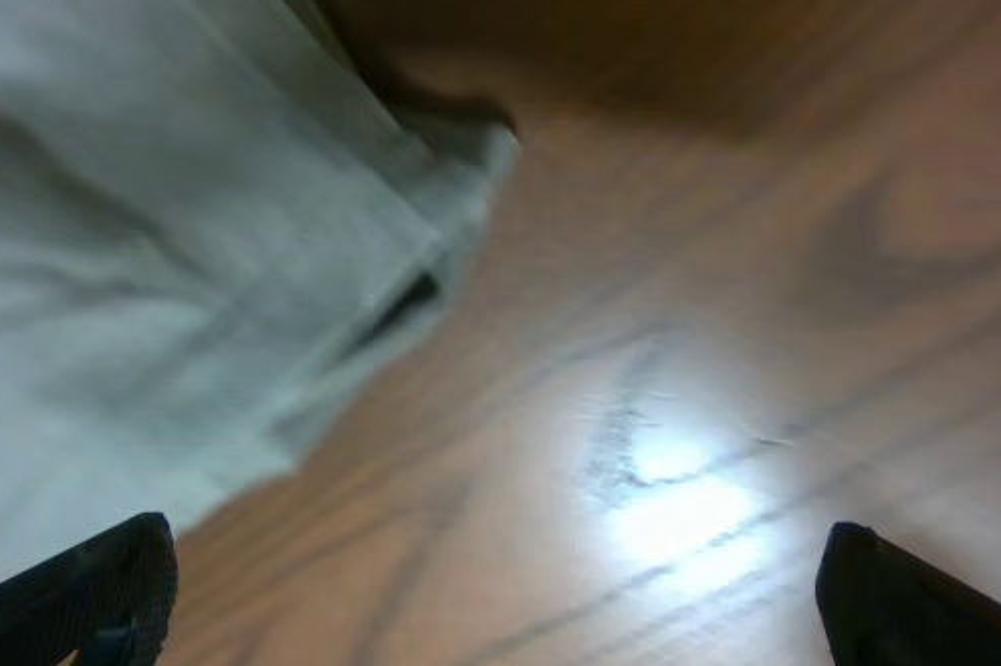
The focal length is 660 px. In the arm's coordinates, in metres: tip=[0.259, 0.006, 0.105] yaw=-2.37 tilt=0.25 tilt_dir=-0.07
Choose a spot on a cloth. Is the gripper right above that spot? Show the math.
Cloth: pixel (160, 214)
Where the gripper would land: (561, 352)
Offset right in the image ≈ -0.134 m
Offset up in the image ≈ 0.042 m
Image right, in the arm's axes = (cos(yaw), sin(yaw)) = (cos(-2.37), sin(-2.37)) = (-0.717, -0.697)
Image up, in the arm's axes = (-sin(yaw), cos(yaw)) = (0.697, -0.717)
Move = offset right · image right + offset up · image up = -0.134 · (-0.717, -0.697) + 0.042 · (0.697, -0.717) = (0.125, 0.063) m
Target = tip + move = (0.259, 0.006) + (0.125, 0.063) = (0.384, 0.069) m
Length of the move = √(0.125² + 0.063²) = 0.140 m
Lined up (within 0.02 m)? 0.140 ≥ 0.02, so no
